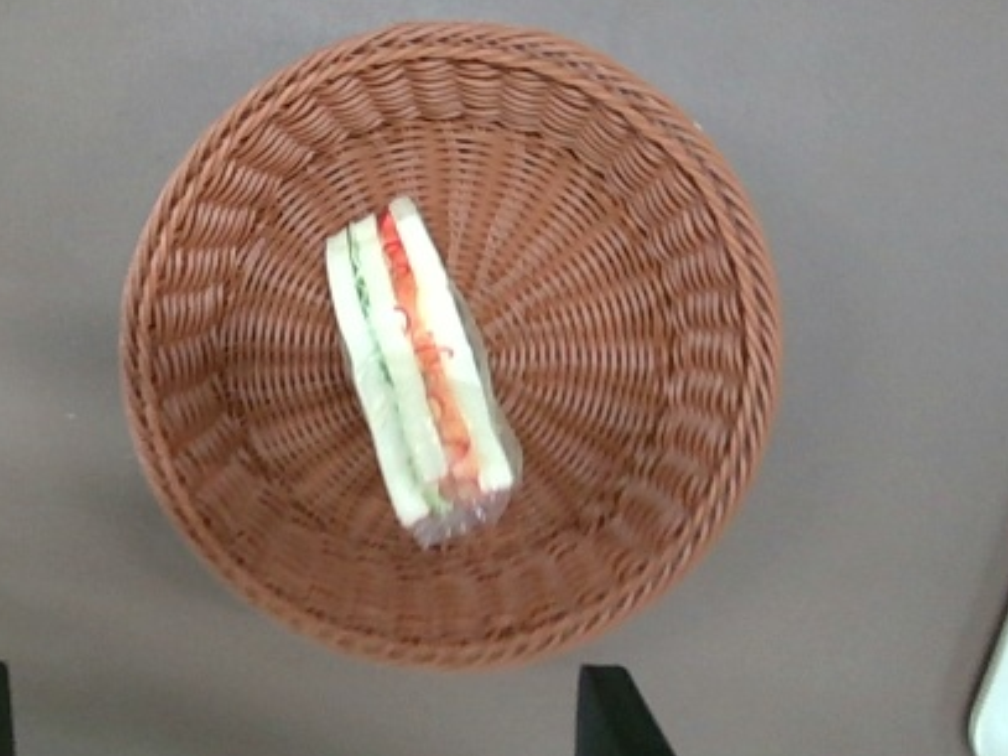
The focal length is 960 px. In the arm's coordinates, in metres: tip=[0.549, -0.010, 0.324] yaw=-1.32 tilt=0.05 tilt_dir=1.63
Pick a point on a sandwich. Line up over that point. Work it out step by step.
Sandwich: at (417, 370)
Spot straight below the gripper: (368, 411)
Gap right in the picture ≈ 0.019 m
Gap up in the picture ≈ 0.016 m
Picture right, in the arm's axes = (cos(yaw), sin(yaw)) = (cos(-1.32), sin(-1.32)) = (0.248, -0.969)
Picture up, in the arm's axes = (-sin(yaw), cos(yaw)) = (0.969, 0.248)
Move = gap right · picture right + gap up · picture up = 0.019 · (0.248, -0.969) + 0.016 · (0.969, 0.248) = (0.020, -0.014) m
Target = tip + move = (0.549, -0.010) + (0.020, -0.014) = (0.569, -0.024) m
Distance to move = √(0.020² + (-0.014)²) = 0.024 m
Lined up to begin with (within 0.02 m)? 0.024 ≥ 0.02, so no
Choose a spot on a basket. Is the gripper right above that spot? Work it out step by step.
Basket: at (640, 209)
Spot straight below the gripper: (368, 411)
Gap right in the picture ≈ 0.124 m
Gap up in the picture ≈ 0.080 m
Picture right, in the arm's axes = (cos(yaw), sin(yaw)) = (cos(-1.32), sin(-1.32)) = (0.248, -0.969)
Picture up, in the arm's axes = (-sin(yaw), cos(yaw)) = (0.969, 0.248)
Move = gap right · picture right + gap up · picture up = 0.124 · (0.248, -0.969) + 0.080 · (0.969, 0.248) = (0.108, -0.100) m
Target = tip + move = (0.549, -0.010) + (0.108, -0.100) = (0.657, -0.110) m
Distance to move = √(0.108² + (-0.100)²) = 0.147 m
Lined up (within 0.02 m)? 0.147 ≥ 0.02, so no
